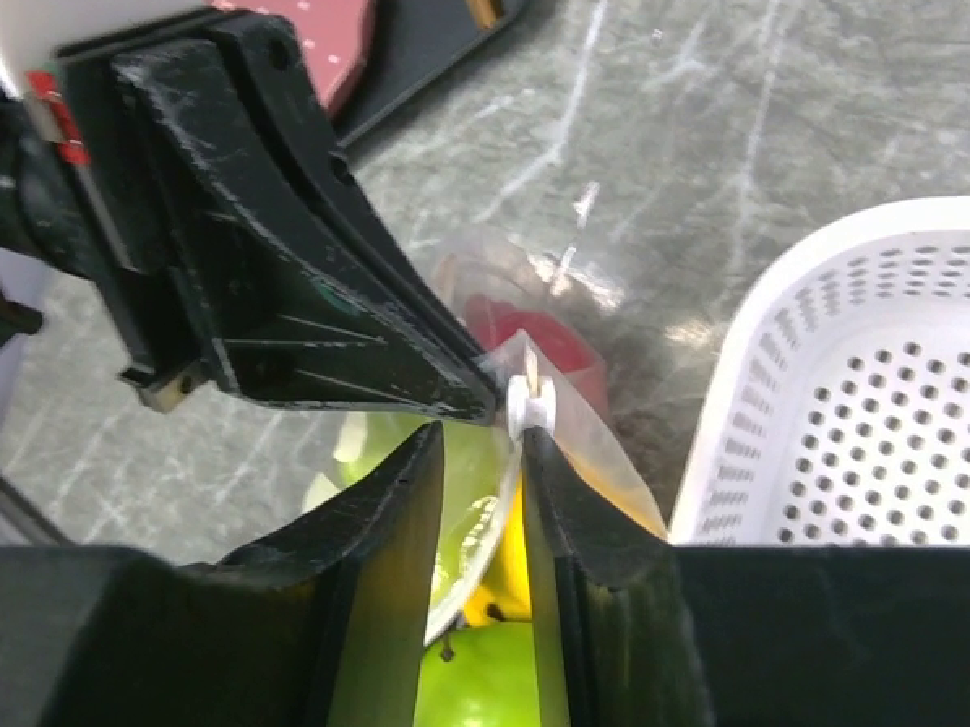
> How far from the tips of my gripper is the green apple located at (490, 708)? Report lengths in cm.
12.6
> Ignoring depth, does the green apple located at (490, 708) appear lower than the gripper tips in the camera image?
yes
